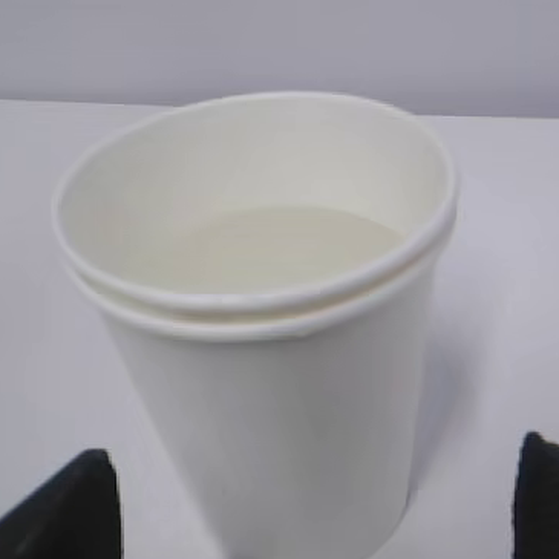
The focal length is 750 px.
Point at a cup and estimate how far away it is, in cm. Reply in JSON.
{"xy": [291, 336], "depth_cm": 12.0}
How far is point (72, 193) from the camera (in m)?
0.139
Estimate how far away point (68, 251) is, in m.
0.125
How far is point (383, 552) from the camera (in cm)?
18.2
